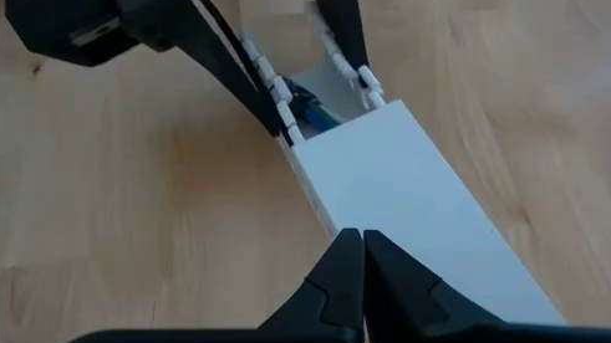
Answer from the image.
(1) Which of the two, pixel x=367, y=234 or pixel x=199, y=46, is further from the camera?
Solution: pixel x=199, y=46
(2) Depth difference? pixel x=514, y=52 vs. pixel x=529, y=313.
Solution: 12 centimetres
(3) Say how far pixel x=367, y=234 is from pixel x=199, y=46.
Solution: 11 centimetres
